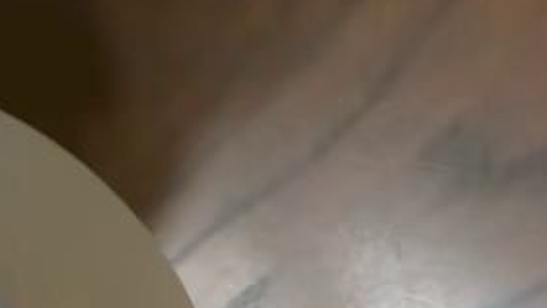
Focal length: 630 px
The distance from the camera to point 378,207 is 0.159 m.
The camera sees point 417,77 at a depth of 0.151 m.
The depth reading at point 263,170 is 0.153 m.
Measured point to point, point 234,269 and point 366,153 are 0.044 m apart.
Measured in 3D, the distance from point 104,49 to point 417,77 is 0.072 m.
